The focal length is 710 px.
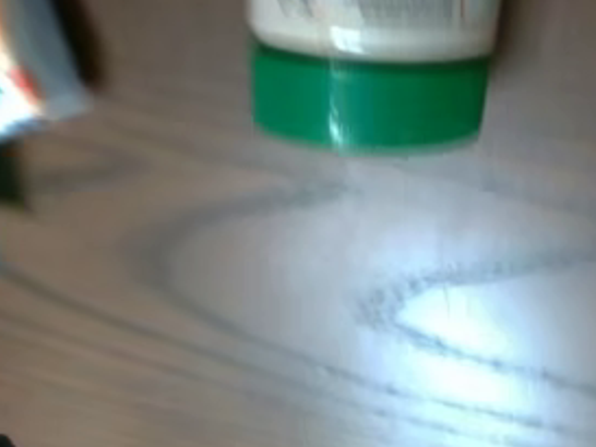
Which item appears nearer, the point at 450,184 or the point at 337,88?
the point at 337,88

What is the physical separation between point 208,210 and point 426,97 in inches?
4.82

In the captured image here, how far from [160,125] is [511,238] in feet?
0.442

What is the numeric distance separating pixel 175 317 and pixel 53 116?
0.303 ft

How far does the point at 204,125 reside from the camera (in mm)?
263

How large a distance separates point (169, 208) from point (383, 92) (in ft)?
0.429

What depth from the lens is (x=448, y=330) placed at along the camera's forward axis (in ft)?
0.833

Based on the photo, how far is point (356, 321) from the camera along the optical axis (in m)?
0.267

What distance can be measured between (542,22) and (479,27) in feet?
0.156

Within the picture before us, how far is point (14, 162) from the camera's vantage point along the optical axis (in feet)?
0.989

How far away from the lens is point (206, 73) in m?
0.256

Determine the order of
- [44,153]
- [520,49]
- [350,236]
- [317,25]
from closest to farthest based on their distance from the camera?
[317,25] < [520,49] < [350,236] < [44,153]

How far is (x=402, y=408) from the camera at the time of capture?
0.893 feet

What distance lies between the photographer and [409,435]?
0.903 feet

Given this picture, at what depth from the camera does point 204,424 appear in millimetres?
312

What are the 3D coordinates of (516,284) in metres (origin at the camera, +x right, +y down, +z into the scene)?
(0.076, 0.021, 0.239)

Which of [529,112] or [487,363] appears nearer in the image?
[529,112]

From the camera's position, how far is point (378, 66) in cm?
17.1

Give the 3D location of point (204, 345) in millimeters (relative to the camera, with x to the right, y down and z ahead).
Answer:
(-38, 50, 297)

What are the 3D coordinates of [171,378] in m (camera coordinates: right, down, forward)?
(-0.053, 0.067, 0.310)

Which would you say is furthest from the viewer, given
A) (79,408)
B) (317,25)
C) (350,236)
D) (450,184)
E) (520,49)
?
(79,408)

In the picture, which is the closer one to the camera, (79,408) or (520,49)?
(520,49)

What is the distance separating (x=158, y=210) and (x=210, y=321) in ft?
0.163
